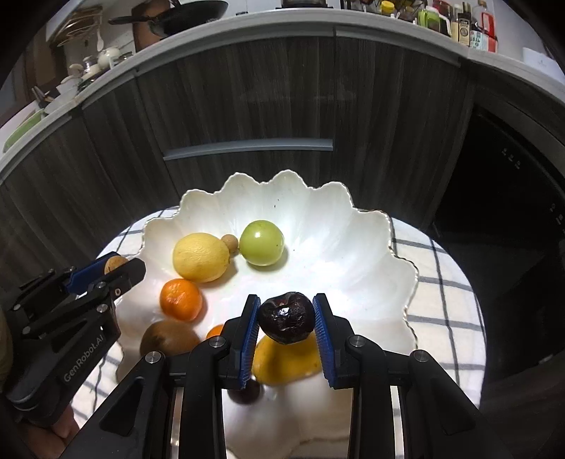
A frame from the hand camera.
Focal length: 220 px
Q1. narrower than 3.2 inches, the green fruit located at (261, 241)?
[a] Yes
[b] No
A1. a

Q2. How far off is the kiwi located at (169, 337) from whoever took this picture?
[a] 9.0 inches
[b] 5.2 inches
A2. b

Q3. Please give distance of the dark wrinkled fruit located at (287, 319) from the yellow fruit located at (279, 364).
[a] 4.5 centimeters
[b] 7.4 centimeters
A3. b

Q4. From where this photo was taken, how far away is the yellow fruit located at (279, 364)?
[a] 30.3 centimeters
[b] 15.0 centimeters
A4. b

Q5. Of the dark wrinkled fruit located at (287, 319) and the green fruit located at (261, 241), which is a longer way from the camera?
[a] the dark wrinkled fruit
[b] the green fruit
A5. b

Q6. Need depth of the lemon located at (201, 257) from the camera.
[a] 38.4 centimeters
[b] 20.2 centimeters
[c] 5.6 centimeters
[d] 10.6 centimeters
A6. b

